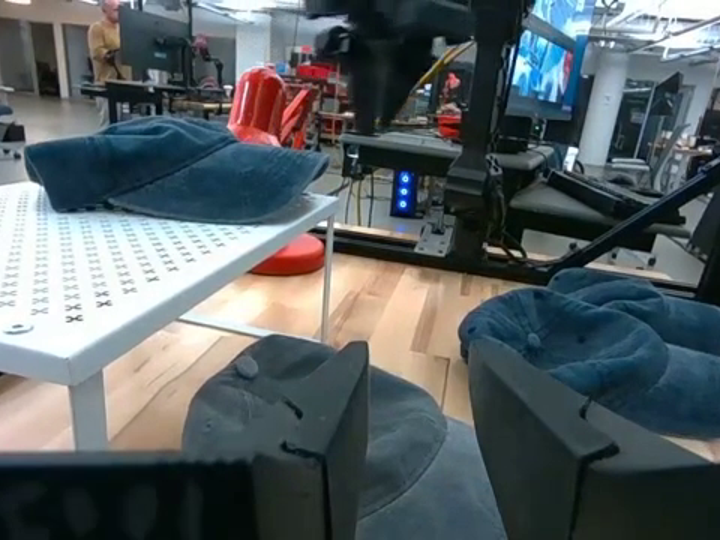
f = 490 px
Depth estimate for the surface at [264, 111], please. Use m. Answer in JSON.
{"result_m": 0.539}
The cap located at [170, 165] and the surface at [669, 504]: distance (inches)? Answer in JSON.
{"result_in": 13.7}
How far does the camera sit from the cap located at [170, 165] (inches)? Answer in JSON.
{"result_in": 13.3}
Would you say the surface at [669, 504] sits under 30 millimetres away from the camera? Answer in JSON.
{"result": false}
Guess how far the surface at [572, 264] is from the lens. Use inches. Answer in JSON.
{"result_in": 28.1}
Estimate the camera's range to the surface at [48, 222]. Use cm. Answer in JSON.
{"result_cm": 30.3}
